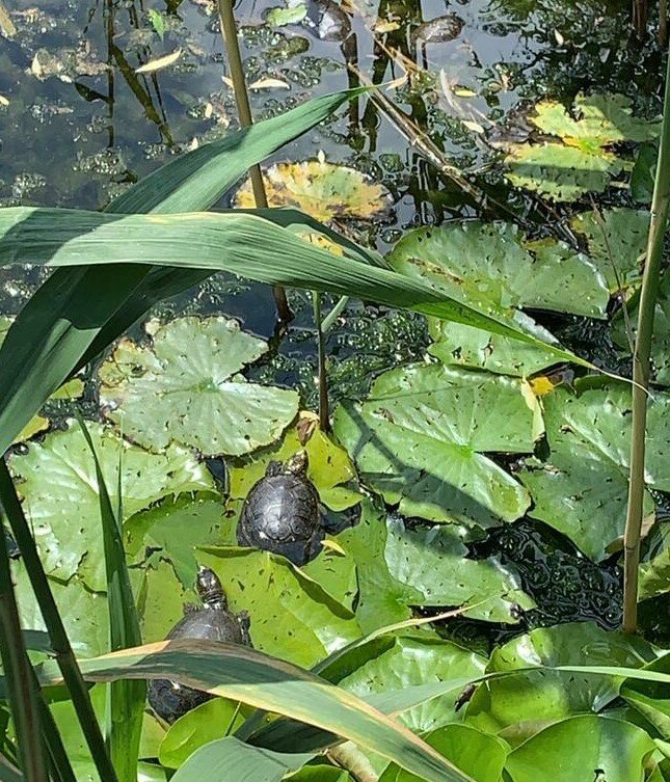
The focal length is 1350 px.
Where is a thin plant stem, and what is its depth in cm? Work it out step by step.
Location: (321, 365)
Edges: (316, 291), (325, 431)
Size in the image = √((325 − 316)² + (431 − 291)²) = 140 px
Actual size ≈ 15.0 cm
Distance from the camera = focal length × actual size ÷ size in the image = 1350 × 15.0 ÷ 140 = 144.6 cm
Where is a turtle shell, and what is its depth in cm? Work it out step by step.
Location: (196, 628)
Edges: (163, 719), (222, 591)
Size in the image = √((222 − 163)² + (719 − 591)²) = 141 px
Actual size ≈ 12.9 cm
Distance from the camera = focal length × actual size ÷ size in the image = 1350 × 12.9 ÷ 141 = 123.5 cm
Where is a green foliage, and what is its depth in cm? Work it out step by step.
Location: (441, 441)
Edges: (336, 416), (531, 450)
Size in the image = √((531 − 336)² + (450 − 416)²) = 198 px
Actual size ≈ 20.7 cm
Distance from the camera = focal length × actual size ÷ size in the image = 1350 × 20.7 ÷ 198 = 141.1 cm
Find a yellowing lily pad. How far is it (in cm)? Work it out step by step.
Location: (195, 388)
Edges: (100, 374), (297, 407)
Size in the image = √((297 − 100)² + (407 − 374)²) = 200 px
Actual size ≈ 21.7 cm
Distance from the camera = focal length × actual size ÷ size in the image = 1350 × 21.7 ÷ 200 = 146.5 cm
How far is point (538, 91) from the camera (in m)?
1.854
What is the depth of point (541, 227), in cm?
166.5
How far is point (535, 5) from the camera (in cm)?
198.4
